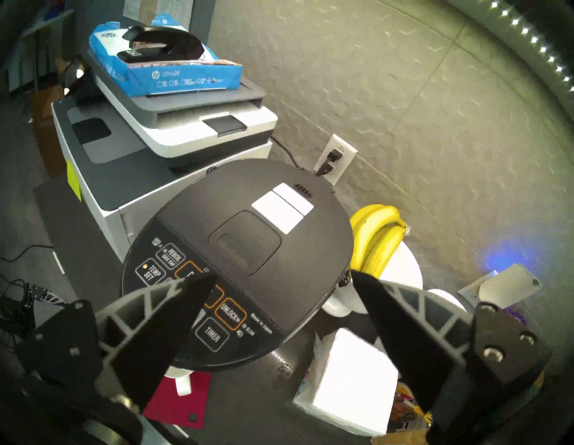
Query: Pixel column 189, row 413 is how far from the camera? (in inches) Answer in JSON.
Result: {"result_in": 13.0}
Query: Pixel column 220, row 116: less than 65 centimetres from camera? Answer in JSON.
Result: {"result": true}
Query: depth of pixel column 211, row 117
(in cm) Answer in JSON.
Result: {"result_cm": 38.7}
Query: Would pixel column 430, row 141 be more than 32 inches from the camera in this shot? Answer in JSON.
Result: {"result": false}
